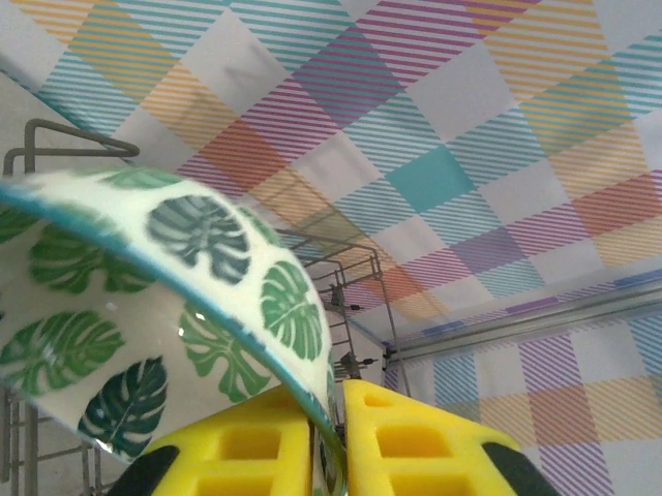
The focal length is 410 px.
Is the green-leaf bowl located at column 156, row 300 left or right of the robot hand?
left

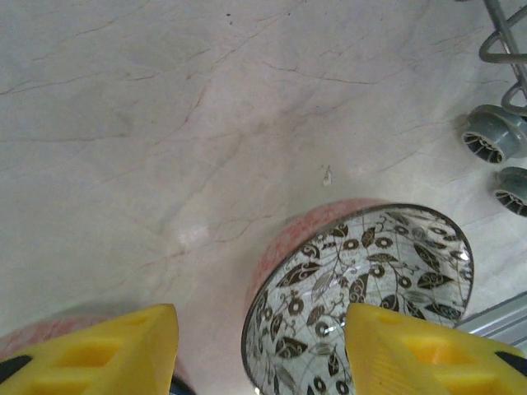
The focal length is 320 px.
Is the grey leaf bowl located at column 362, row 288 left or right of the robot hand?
right

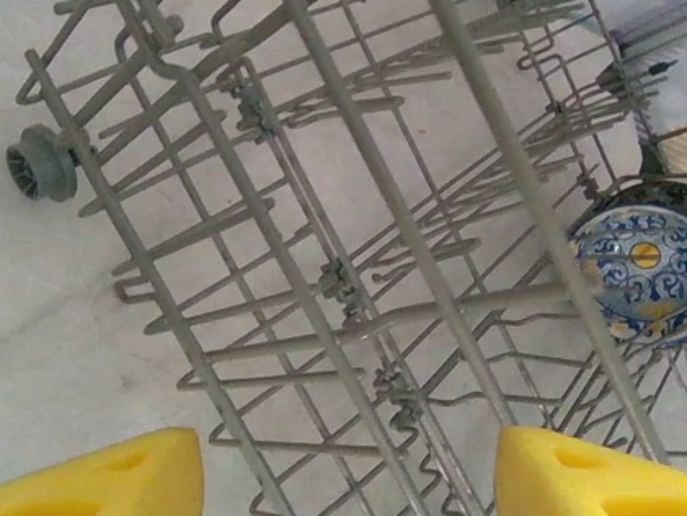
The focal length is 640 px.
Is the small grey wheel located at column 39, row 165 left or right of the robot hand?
left

